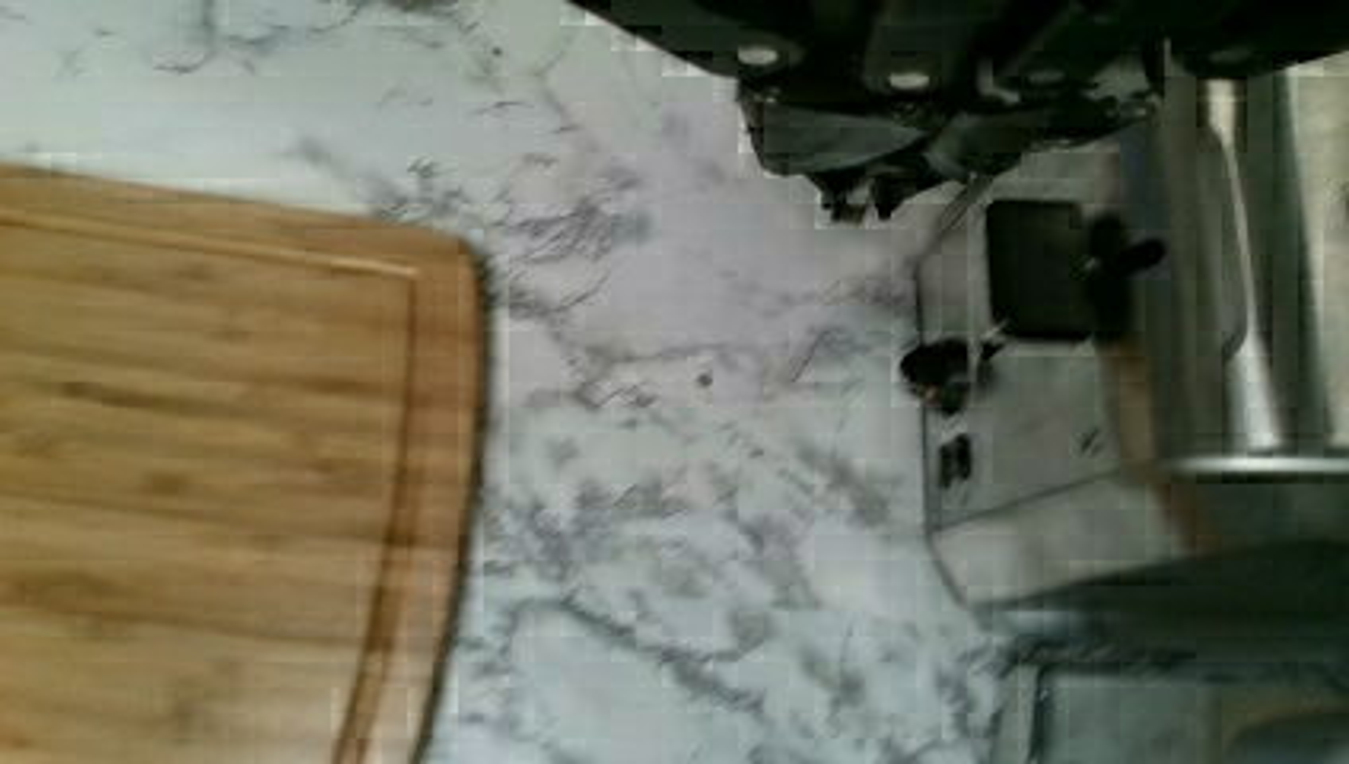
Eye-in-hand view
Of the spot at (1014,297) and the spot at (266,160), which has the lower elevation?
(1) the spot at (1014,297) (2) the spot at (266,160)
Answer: 2
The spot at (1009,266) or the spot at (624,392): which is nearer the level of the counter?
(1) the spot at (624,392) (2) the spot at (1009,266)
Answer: 1
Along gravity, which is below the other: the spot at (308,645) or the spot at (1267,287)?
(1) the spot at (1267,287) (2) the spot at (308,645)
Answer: 2
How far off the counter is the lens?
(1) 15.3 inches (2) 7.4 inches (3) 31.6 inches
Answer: 1
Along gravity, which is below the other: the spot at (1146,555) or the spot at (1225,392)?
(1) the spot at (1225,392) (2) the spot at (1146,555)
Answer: 2
